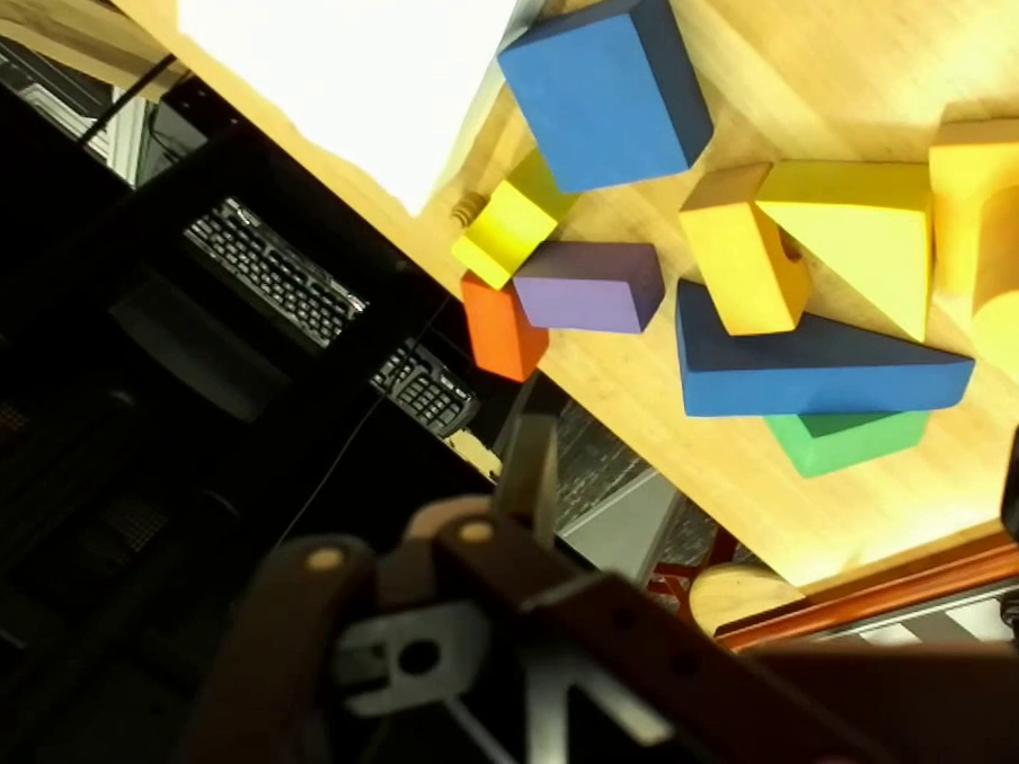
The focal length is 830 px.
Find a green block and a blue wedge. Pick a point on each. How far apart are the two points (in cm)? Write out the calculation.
Green block: at (853, 443), depth ≈ 45.3 cm
Blue wedge: at (827, 391), depth ≈ 43.5 cm
Offset in the image plane ≈ 3.5 cm
Depth offset = 45.3 − 43.5 = 1.8 cm
Total distance = √(offset in the image plane² + depth offset²) = √(3.5² + 1.8²) = 3.9 cm
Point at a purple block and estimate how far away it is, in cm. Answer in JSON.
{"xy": [588, 286], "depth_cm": 45.3}
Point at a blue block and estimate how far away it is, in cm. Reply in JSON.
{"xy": [608, 100], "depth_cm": 36.9}
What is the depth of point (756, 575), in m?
1.259
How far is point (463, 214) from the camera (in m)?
0.485
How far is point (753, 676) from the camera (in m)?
0.080
